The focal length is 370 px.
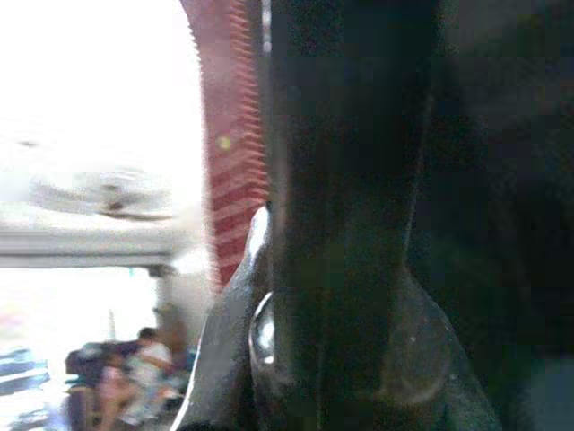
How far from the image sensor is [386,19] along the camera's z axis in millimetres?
53

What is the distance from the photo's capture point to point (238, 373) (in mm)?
60

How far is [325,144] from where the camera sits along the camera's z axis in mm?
66

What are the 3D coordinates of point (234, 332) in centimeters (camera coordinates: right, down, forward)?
(-0.9, 2.1, 6.3)

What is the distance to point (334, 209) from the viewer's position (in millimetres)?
70

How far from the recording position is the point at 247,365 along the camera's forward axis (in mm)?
61

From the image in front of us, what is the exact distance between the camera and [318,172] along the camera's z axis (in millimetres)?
69

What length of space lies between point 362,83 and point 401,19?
0.01 m

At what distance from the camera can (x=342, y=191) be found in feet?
0.23

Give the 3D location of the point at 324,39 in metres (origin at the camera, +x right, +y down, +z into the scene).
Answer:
(0.005, -0.026, 0.056)

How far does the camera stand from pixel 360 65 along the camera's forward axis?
2.26 inches

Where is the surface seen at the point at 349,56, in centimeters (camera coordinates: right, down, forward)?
(0.9, -2.4, 5.7)

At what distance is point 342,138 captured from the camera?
66 mm
